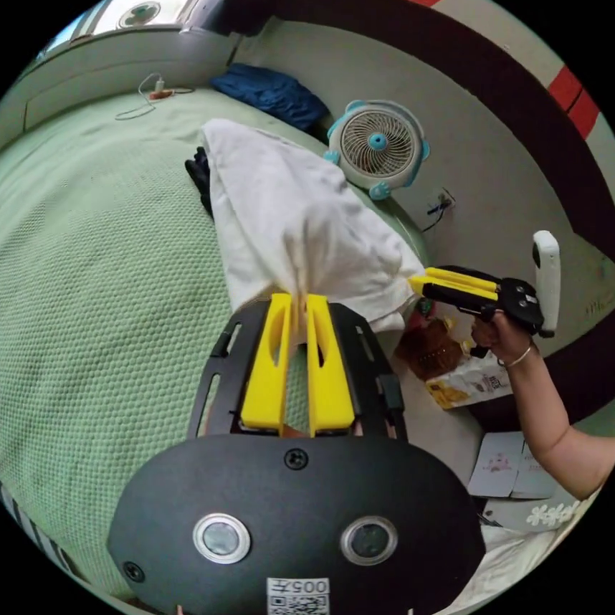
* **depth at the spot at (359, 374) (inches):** 3
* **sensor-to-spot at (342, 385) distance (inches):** 3
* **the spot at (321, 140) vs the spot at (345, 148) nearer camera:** spot at (345, 148)
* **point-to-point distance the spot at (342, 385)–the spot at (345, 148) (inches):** 27
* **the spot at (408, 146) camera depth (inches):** 17
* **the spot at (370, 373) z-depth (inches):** 3
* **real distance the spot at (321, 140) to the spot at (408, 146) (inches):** 17
